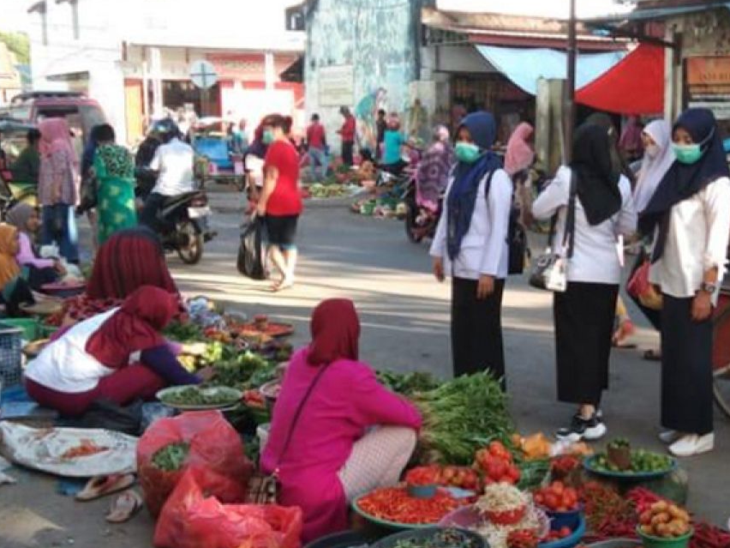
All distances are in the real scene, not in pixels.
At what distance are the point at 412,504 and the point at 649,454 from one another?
128 cm

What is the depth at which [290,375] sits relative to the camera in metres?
4.84

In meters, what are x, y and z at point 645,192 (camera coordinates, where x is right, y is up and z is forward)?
(1.64, 0.47, 6.24)

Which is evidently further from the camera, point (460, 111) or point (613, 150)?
point (460, 111)

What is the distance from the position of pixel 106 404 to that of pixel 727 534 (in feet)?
11.9

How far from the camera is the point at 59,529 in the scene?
16.8 ft

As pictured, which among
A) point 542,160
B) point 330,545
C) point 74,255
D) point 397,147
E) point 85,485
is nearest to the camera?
point 330,545

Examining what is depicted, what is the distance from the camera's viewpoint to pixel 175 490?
4777 mm

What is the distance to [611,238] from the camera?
6166 millimetres

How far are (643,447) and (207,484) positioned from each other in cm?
272

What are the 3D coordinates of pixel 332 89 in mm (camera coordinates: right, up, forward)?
(-899, 5130, 29373)

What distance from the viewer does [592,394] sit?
20.7 ft

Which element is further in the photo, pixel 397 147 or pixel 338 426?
pixel 397 147

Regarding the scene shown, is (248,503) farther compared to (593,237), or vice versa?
(593,237)

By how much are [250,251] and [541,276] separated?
18.7 ft

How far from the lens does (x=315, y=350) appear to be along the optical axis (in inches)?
185

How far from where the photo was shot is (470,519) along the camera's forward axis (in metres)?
4.41

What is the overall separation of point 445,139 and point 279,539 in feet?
40.1

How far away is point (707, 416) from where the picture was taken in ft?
19.7

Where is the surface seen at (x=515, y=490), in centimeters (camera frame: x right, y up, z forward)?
(63, -90, 441)

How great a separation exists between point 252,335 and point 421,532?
4476 mm

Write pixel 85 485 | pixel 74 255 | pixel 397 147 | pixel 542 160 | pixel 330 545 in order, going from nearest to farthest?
1. pixel 330 545
2. pixel 85 485
3. pixel 74 255
4. pixel 542 160
5. pixel 397 147

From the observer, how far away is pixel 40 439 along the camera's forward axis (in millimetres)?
5981
